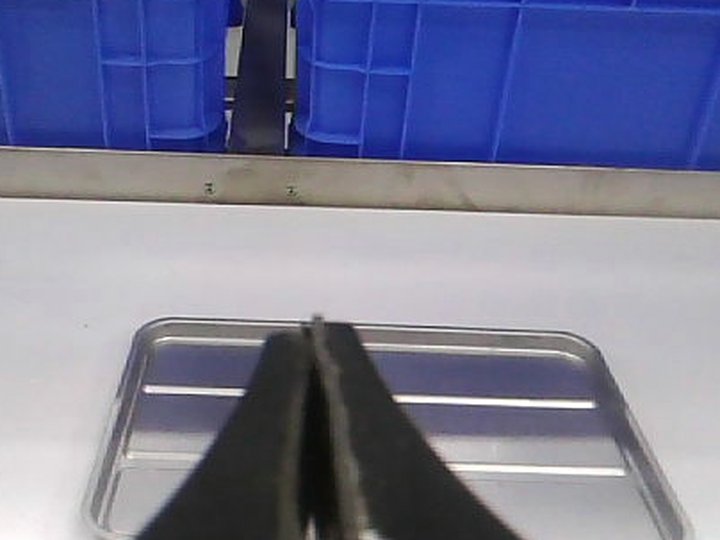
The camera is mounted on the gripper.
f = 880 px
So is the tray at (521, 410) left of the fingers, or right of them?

Right.

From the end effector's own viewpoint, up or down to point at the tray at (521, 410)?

Down.

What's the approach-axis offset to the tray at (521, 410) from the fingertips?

~251 millimetres.

